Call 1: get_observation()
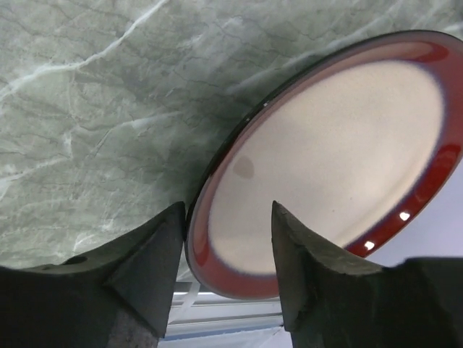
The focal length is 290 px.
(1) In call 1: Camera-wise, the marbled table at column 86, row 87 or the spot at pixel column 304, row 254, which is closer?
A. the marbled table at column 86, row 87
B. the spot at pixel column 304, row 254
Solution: B.
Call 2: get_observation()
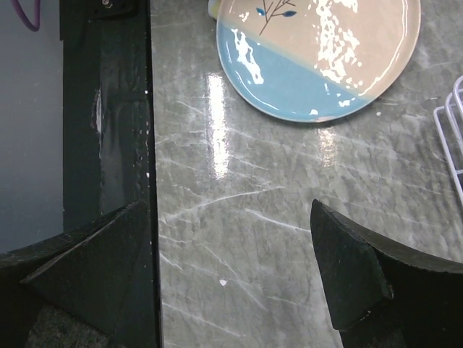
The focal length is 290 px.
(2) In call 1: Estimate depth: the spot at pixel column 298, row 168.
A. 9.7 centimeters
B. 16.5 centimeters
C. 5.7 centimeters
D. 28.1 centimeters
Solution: B.
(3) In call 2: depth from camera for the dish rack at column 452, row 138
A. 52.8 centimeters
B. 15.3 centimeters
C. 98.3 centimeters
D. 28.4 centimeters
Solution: D.
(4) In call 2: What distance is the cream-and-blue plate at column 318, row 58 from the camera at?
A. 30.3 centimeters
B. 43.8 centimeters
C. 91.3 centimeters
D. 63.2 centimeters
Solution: A.
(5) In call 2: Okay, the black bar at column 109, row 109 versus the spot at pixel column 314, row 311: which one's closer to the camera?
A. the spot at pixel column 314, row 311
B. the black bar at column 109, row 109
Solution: A.
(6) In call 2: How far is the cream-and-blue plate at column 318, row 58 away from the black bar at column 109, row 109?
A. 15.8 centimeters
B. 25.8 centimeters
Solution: B.
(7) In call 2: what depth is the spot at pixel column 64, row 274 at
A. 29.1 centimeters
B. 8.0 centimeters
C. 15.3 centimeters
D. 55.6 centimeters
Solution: B.
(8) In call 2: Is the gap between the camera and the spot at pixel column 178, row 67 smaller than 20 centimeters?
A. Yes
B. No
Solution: B.
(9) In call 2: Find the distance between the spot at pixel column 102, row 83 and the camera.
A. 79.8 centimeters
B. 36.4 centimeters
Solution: B.
